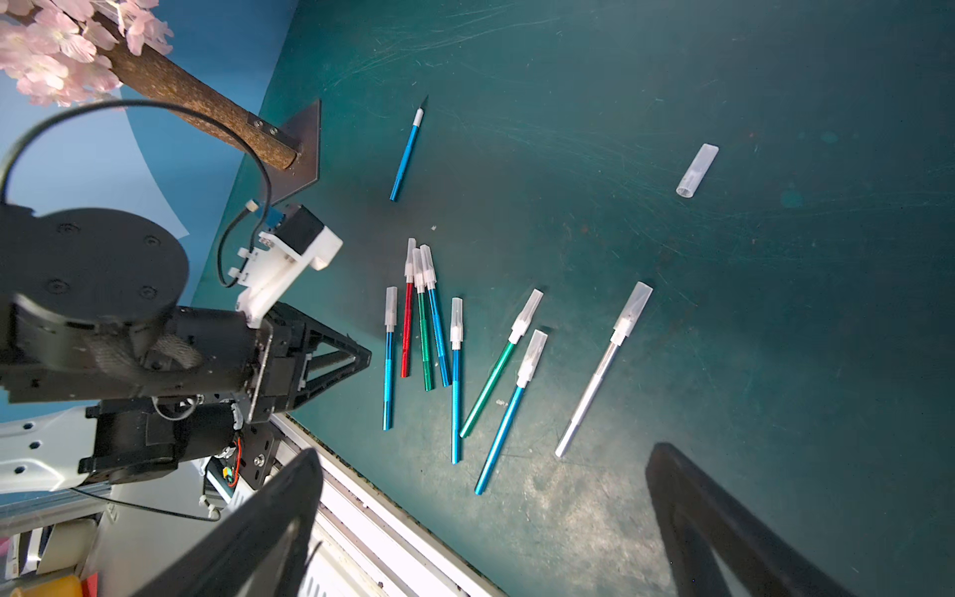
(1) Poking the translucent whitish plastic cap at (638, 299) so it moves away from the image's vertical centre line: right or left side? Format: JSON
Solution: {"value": "left"}
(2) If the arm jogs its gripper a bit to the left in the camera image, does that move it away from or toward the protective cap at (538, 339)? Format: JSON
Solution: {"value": "away from"}
